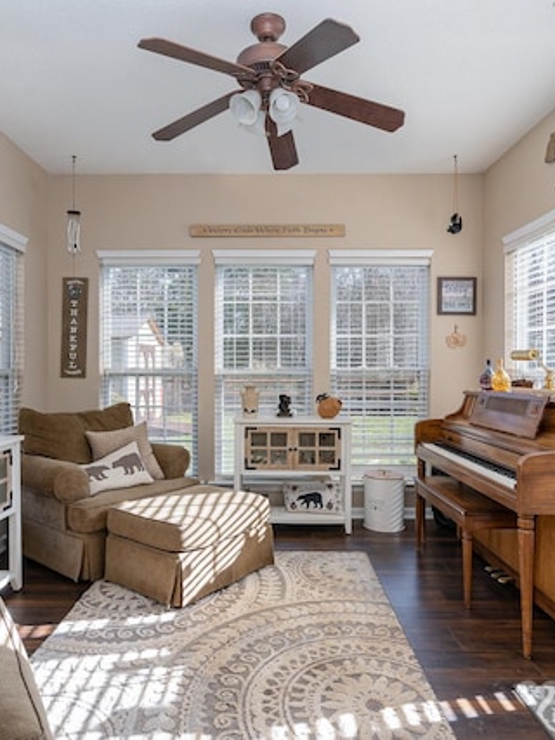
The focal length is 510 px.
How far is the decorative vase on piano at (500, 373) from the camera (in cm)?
320.1
